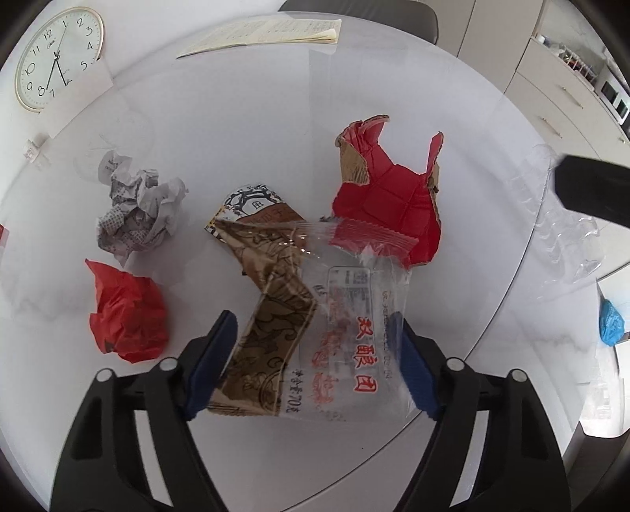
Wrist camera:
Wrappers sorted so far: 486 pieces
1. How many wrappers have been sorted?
486 pieces
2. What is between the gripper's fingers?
A clear and brown plastic wrapper
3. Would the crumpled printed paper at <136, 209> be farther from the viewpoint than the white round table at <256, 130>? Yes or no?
no
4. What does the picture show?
A gripper is over a white table scattered with crumpled paper, torn red cardboard and plastic packaging, with a round clock in the corner.
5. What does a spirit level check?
A spirit level checks whether a surface is perfectly horizontal or vertical.
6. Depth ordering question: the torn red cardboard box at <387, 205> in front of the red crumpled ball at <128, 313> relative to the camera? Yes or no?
no
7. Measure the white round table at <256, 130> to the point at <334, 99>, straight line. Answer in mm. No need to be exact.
The 3D distance between the white round table at <256, 130> and the point at <334, 99> comes to 89mm.
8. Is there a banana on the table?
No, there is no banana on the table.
